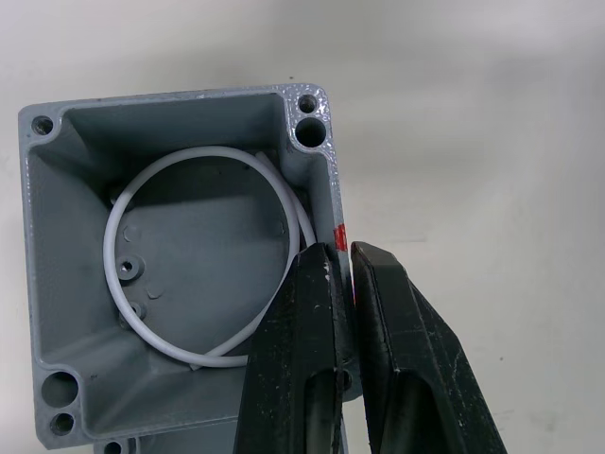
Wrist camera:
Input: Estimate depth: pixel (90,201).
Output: ~102 millimeters
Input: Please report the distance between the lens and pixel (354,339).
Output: ~78 millimeters
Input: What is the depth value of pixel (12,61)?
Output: ~124 millimeters
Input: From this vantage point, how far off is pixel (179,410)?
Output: ~90 millimeters
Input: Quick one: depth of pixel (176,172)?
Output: ~114 millimeters
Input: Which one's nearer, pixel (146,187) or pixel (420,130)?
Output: Pixel (146,187)
